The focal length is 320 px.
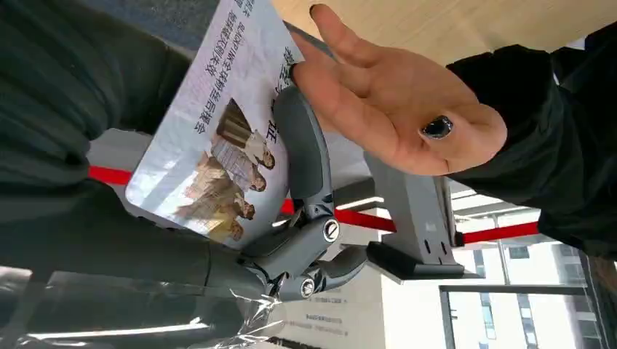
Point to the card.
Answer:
[218, 123]

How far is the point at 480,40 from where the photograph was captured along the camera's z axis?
40.9cm

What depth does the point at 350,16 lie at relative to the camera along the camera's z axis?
36.4cm

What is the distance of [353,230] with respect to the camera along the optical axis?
3.900m

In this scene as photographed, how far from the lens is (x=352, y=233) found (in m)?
3.894
